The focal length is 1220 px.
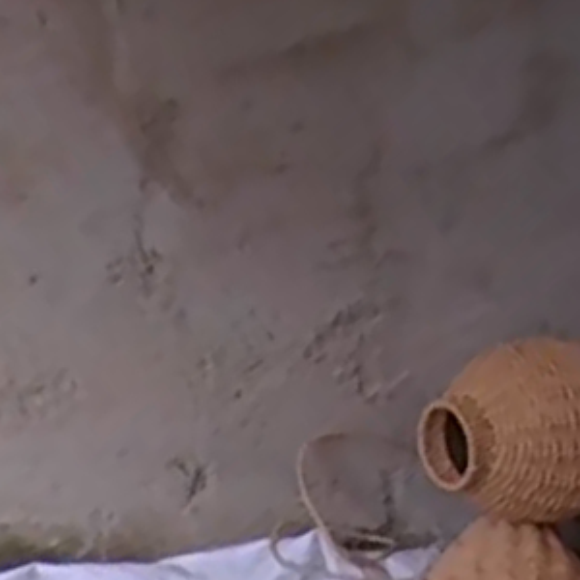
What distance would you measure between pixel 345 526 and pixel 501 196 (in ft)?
1.405

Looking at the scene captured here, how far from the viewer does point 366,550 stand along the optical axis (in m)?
1.355

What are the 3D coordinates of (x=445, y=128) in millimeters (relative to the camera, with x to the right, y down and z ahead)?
(149, -153, 1168)

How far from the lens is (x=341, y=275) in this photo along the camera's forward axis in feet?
3.938

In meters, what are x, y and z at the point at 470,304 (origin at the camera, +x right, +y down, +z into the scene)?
(0.194, 0.015, 1.302)

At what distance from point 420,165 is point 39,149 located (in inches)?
13.81

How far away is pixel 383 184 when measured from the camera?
1160 mm

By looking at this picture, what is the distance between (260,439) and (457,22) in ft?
1.545

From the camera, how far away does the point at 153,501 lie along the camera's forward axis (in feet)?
4.276

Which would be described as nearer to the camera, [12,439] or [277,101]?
[277,101]

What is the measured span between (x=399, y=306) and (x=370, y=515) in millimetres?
291

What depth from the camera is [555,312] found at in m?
1.327

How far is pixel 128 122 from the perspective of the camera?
1.073m

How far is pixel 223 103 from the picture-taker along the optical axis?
107.7 cm

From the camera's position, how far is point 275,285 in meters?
1.198

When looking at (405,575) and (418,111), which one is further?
(405,575)

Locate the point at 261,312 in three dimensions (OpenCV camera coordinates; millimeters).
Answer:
(-27, 22, 1213)

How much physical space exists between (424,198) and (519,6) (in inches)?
7.92

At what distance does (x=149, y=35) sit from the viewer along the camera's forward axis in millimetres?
1030

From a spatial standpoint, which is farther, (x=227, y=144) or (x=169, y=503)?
(x=169, y=503)

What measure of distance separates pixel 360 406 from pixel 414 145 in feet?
0.985
